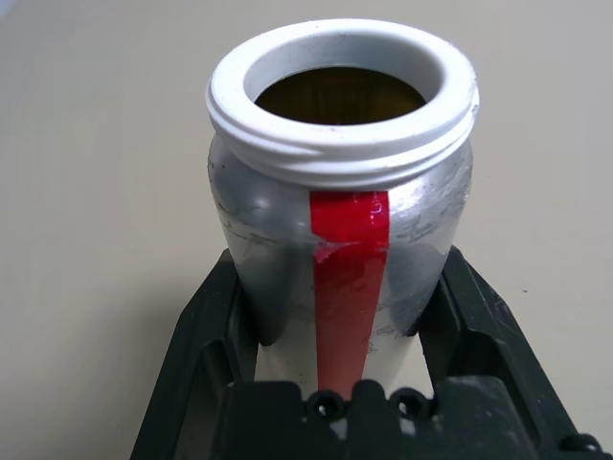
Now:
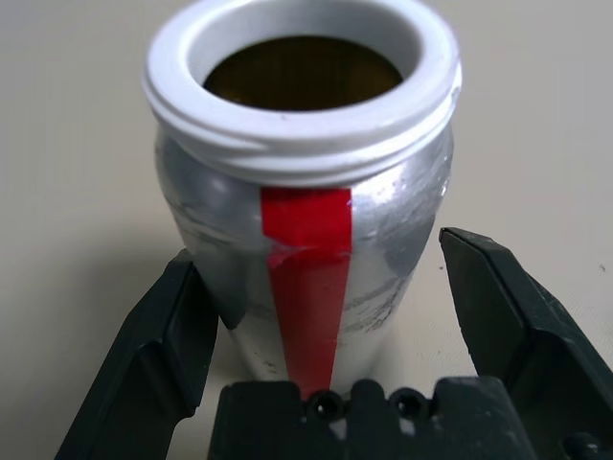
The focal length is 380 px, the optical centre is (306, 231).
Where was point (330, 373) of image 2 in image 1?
hidden
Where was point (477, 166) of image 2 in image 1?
[526, 199]
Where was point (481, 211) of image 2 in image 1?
[538, 243]
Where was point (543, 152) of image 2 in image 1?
[587, 178]
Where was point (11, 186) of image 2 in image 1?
[117, 268]
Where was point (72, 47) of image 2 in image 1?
[140, 134]
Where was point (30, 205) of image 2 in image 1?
[137, 284]
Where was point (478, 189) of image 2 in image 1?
[531, 222]
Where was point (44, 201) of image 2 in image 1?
[148, 279]
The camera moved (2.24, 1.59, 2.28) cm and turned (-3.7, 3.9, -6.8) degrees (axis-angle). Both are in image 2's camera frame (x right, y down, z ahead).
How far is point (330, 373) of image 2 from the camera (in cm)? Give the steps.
Match in image 1: hidden, so can't triangulate
Depth: about 10.2 cm
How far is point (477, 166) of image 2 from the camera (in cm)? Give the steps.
Match in image 1: (526, 199)
Lens distortion: small
Corrected for the turn = (526, 199) rotated by (3.7, -3.9, 6.8) degrees = (497, 200)
Shift in y = 200 - 166 = 34 px
Pixels from centre = 200 - 231 = -31 px
Depth = (focal length * move down - pixels from centre * move ahead) / shift = (380 * 1.59 - (-31) * 2.28) / 34 = (604.2 - (-70.68)) / 34 = 674.88 / 34 = 19.8 cm
